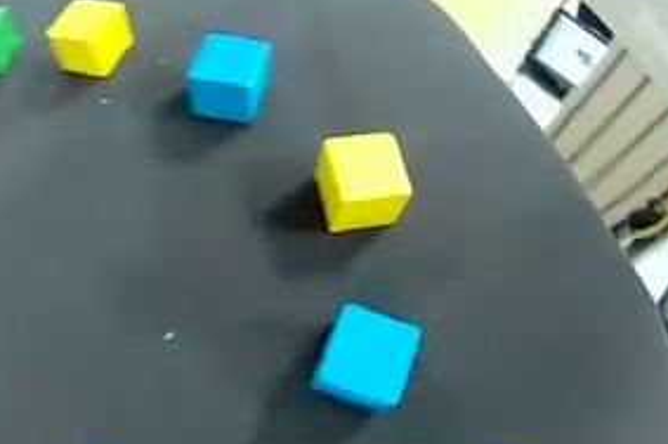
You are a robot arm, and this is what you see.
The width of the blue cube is 3.2 cm.
